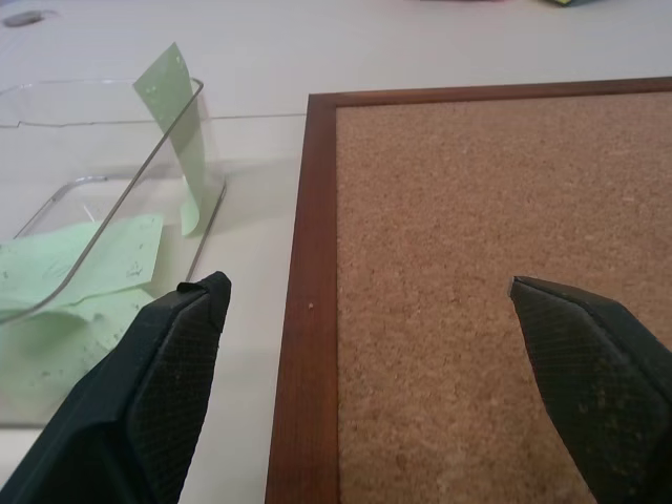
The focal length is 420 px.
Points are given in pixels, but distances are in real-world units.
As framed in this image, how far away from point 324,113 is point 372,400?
7.63 inches

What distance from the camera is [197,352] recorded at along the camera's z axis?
0.270 ft

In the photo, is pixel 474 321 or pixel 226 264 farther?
pixel 226 264

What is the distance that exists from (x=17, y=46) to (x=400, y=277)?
0.558 metres

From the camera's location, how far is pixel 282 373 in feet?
0.421

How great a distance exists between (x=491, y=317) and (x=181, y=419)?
10.5 cm

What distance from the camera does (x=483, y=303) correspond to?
0.473 ft

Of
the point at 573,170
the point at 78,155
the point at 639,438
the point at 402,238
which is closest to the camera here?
the point at 639,438

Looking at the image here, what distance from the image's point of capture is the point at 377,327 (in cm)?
13.9

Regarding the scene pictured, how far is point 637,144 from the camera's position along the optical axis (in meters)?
0.222

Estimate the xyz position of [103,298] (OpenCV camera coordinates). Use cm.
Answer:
(-9.1, 1.7, 16.0)

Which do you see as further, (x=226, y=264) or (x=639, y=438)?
(x=226, y=264)

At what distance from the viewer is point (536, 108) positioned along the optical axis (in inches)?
10.27

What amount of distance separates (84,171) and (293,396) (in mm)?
203

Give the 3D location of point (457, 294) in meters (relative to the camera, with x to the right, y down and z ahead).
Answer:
(0.043, 0.014, 0.148)

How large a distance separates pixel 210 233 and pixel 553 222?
6.19 inches

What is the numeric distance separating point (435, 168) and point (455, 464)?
5.72 inches

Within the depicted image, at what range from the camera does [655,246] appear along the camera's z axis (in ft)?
0.531

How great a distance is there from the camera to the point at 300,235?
17.4cm

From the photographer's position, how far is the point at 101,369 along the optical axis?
63mm

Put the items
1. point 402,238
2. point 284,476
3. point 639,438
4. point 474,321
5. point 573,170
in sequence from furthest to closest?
point 573,170
point 402,238
point 474,321
point 284,476
point 639,438

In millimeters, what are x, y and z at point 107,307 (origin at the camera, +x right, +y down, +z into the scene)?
(-88, 20, 158)

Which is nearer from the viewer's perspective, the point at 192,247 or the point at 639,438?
the point at 639,438
